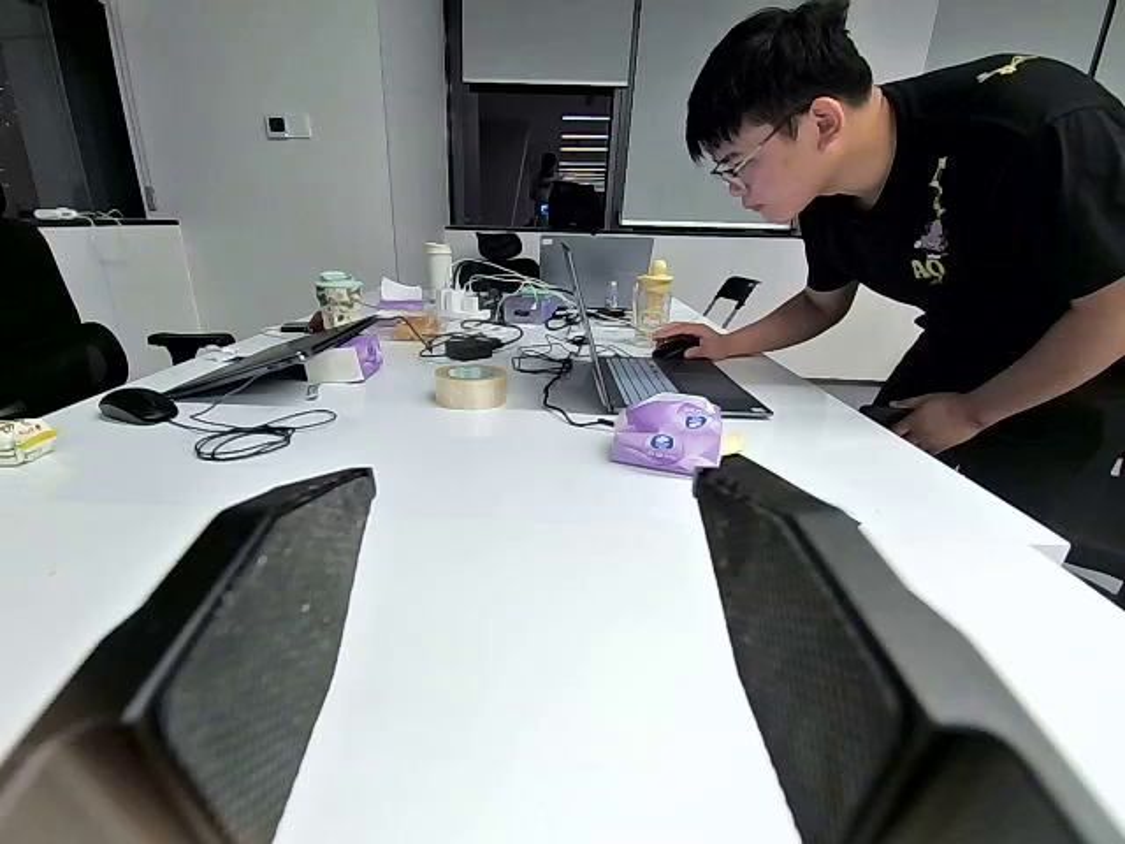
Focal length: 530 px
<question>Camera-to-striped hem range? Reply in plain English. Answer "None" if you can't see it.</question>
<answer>None</answer>
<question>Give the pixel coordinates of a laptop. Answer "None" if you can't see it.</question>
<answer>column 642, row 361</answer>
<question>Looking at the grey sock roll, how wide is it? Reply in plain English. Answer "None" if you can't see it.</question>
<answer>None</answer>
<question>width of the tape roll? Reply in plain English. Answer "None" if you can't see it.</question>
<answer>It measures about 10.1 centimetres.</answer>
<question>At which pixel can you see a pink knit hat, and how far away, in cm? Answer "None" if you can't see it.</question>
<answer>None</answer>
